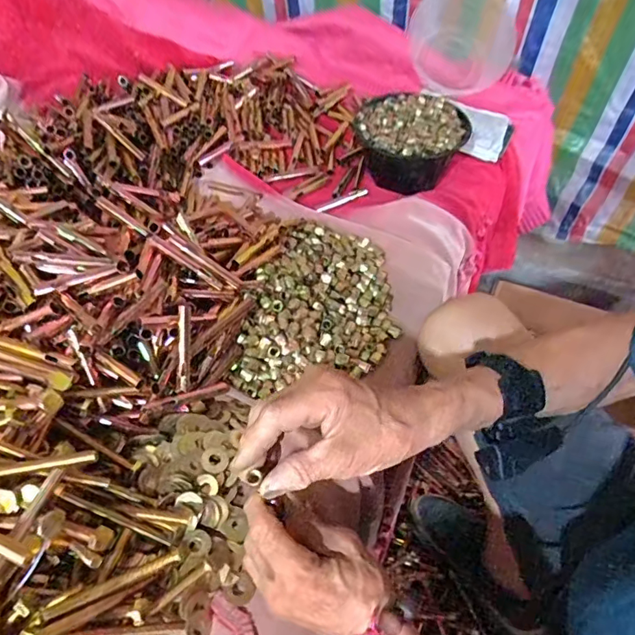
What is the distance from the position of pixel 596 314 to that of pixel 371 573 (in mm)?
941

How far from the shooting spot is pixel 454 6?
86.4 cm

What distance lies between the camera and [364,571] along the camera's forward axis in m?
0.339

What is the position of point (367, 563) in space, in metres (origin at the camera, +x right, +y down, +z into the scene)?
(0.038, 0.185, 0.344)

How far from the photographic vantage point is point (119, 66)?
900mm

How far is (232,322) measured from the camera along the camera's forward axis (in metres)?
0.499

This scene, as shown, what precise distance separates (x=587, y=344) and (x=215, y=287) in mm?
361

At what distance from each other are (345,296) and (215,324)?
16.1 centimetres

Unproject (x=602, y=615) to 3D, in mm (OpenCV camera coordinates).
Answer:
(207, 216, 323)

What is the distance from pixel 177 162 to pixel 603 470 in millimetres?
676

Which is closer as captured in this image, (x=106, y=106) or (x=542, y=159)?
(x=106, y=106)

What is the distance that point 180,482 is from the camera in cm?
41.1

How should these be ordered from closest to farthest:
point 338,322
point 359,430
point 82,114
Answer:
1. point 359,430
2. point 338,322
3. point 82,114

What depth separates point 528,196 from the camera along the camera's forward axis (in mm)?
959

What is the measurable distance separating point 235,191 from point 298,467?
501mm

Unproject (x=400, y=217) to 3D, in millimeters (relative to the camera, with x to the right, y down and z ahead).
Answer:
(118, -137, 689)

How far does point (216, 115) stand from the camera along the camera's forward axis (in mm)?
789

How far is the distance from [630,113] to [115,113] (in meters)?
0.852

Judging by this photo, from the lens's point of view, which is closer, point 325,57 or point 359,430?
point 359,430

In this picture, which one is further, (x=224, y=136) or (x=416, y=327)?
(x=224, y=136)

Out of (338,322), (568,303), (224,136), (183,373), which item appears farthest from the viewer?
(568,303)

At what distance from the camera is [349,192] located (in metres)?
0.727

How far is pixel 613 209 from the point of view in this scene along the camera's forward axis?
959 millimetres
